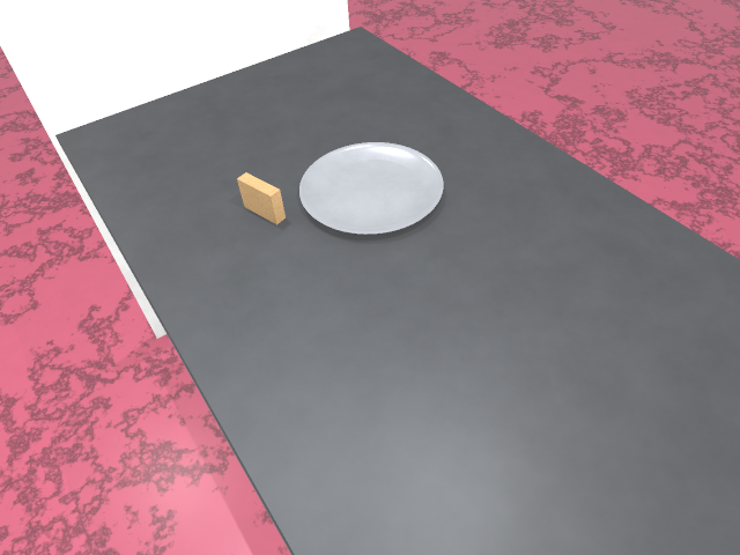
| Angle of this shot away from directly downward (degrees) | 42 |
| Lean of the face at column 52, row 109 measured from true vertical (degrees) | 0 |
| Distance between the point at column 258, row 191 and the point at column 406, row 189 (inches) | 9.1 |
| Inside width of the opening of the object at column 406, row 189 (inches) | 8.6 |
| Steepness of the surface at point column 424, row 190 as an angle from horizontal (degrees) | 12 |
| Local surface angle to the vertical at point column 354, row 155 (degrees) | 72 |
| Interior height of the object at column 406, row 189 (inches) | 0.5 |
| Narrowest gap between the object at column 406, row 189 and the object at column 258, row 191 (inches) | 1.2 |
